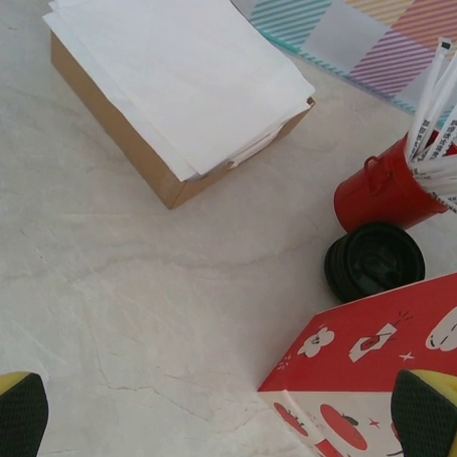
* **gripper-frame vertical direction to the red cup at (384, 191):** down
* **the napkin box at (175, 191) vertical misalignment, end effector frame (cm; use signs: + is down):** 4.7
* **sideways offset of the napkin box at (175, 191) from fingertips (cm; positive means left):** 3.8
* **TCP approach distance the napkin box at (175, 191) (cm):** 28.6
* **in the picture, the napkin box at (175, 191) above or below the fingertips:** above
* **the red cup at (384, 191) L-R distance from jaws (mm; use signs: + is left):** -177
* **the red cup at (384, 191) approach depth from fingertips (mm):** 327
